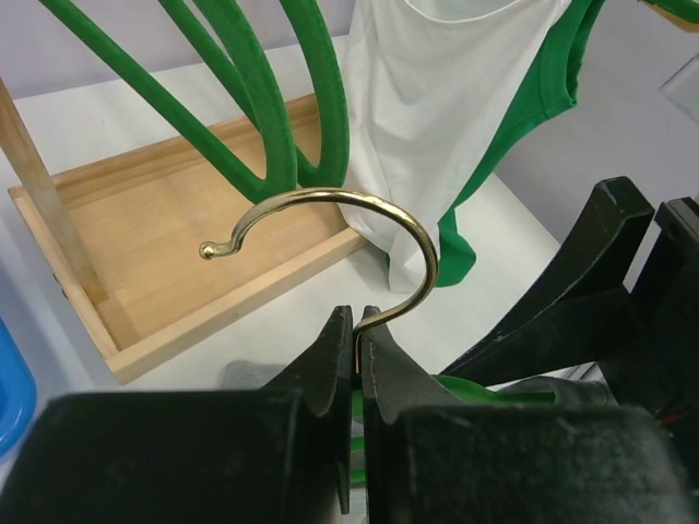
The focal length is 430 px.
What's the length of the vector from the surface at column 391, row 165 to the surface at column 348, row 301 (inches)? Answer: 7.0 inches
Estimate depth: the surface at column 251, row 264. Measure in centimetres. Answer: 53.0 centimetres
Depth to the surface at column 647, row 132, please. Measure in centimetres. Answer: 57.4 centimetres
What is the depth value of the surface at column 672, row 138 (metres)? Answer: 0.554 metres
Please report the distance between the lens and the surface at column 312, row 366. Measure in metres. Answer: 0.091 metres
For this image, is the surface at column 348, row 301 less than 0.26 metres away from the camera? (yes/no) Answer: No
